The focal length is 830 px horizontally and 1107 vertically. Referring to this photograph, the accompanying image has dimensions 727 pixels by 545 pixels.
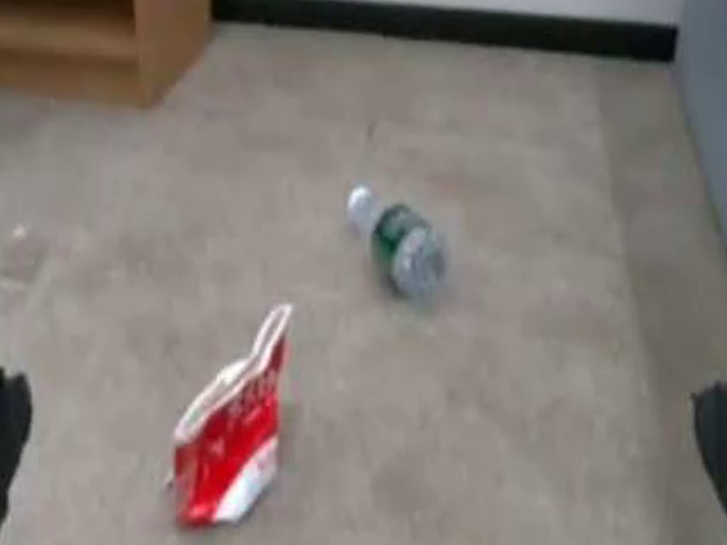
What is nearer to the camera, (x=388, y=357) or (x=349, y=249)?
(x=388, y=357)

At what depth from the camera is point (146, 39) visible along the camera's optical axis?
1272 mm

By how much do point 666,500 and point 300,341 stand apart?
358mm

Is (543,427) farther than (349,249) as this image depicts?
No

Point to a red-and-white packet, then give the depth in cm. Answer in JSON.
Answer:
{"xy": [229, 430], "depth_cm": 66.4}

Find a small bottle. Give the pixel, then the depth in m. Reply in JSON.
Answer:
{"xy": [397, 241], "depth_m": 0.876}

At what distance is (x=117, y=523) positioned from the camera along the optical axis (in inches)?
24.67

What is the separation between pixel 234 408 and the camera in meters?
0.634

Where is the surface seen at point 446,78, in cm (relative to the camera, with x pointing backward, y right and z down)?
(-144.2, 13.4, -24.0)

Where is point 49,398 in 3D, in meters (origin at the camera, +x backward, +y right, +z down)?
(-0.740, -0.294, 0.088)

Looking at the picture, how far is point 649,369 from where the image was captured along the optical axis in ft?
2.708

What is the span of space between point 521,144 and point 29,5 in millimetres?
856

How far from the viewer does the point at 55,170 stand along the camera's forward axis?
3.651ft

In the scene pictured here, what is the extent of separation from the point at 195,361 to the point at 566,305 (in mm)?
402

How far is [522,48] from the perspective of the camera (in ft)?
5.166

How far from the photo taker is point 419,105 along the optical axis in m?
1.344

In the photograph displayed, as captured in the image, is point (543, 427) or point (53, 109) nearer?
point (543, 427)

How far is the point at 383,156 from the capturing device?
1.183 meters

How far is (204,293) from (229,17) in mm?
833
